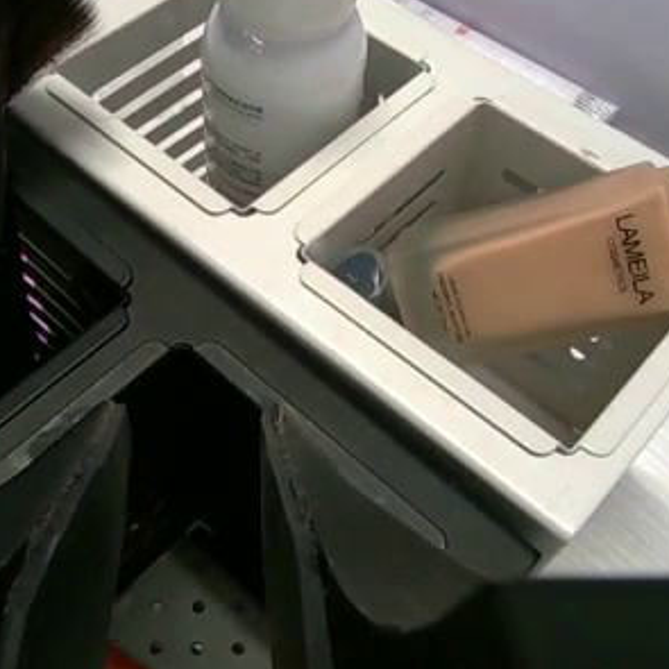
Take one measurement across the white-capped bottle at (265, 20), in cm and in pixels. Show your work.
Actual span ≈ 3.8 cm
Edges: (210, 19), (362, 24)
Span in pixels = √((362 - 210)² + (24 - 19)²) = 152 px
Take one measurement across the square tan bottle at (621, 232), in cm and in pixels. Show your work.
Actual span ≈ 3.4 cm
Edges: (607, 175), (643, 320)
Span in pixels = √((643 - 607)² + (320 - 175)²) = 149 px
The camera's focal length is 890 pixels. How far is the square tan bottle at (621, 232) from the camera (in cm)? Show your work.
Depth = focal length · actual span / span in pixels = 890 · 3.4 / 149 = 20.3 cm
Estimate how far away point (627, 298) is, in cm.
19.7
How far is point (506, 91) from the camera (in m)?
0.241
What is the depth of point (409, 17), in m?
0.259
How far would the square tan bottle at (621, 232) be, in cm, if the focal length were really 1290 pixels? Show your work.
Depth = focal length · actual span / span in pixels = 1290 · 3.4 / 149 = 29.4 cm
